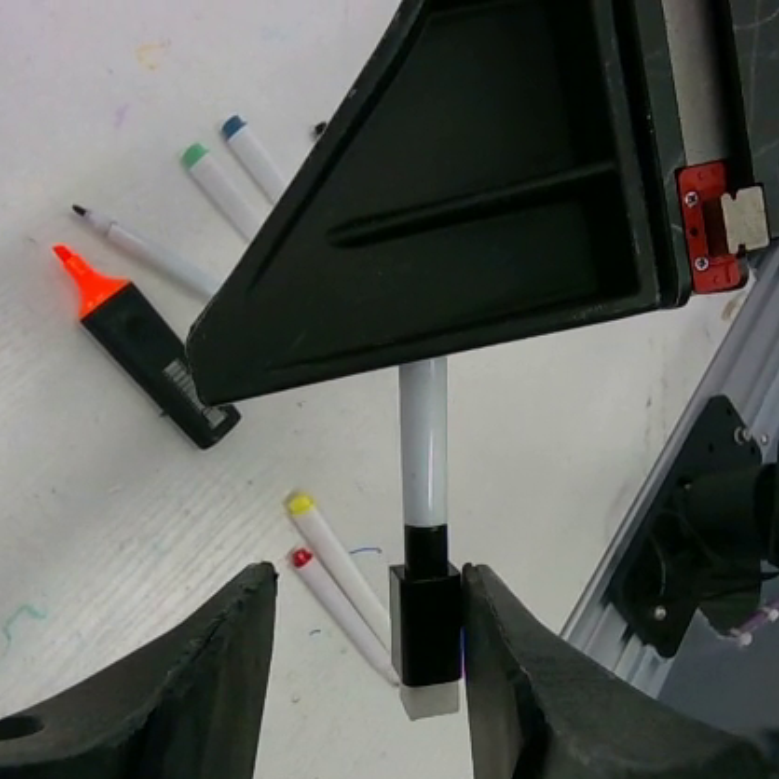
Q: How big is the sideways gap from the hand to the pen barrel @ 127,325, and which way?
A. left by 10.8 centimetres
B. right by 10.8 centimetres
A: A
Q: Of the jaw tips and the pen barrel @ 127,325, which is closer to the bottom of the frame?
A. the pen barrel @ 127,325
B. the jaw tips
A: B
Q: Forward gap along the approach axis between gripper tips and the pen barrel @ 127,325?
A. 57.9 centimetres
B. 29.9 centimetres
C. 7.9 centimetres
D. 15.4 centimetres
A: D
